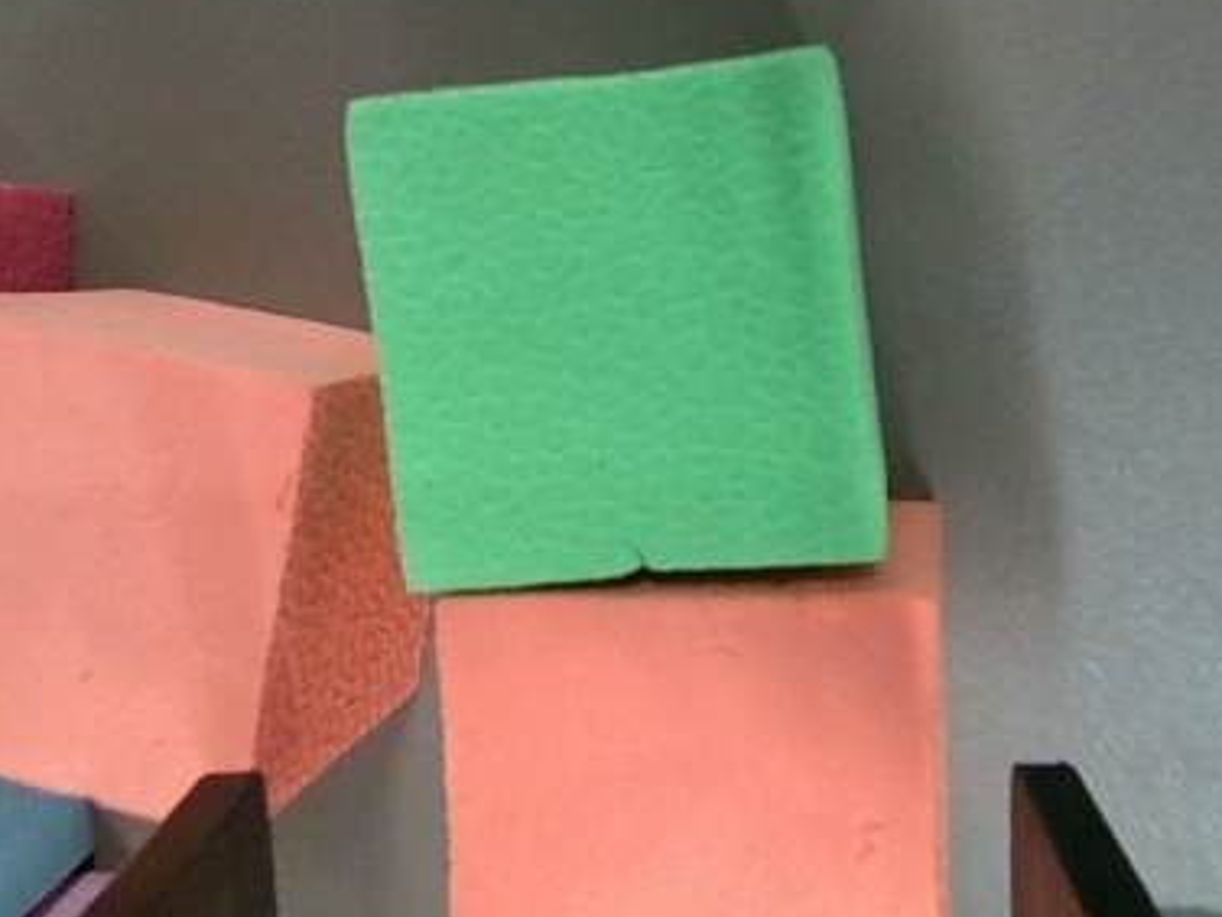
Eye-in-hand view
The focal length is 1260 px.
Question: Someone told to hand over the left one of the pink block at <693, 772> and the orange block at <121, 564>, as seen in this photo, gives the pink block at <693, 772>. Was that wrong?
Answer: yes

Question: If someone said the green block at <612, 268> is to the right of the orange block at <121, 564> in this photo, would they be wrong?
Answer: no

